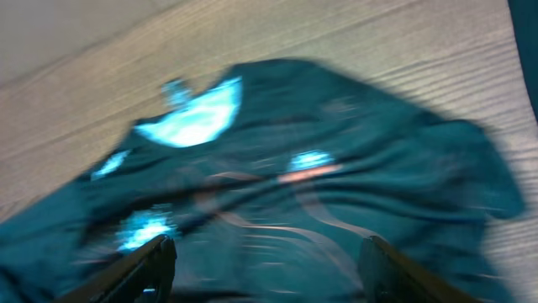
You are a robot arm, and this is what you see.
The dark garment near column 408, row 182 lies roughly 265 millimeters from the fingertips.
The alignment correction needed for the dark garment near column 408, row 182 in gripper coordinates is 159 millimeters right and 89 millimeters down.
